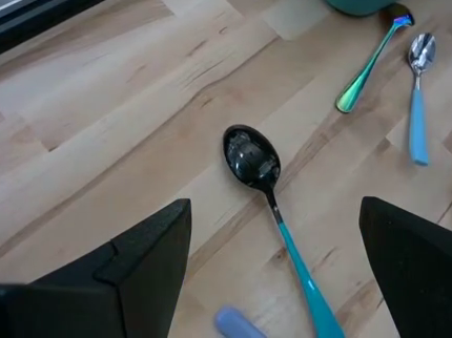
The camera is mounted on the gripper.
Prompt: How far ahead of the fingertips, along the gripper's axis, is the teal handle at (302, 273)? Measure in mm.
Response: 115

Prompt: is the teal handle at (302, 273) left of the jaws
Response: no

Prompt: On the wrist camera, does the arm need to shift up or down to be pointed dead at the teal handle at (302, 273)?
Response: down

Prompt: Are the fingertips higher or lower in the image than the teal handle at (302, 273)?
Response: higher

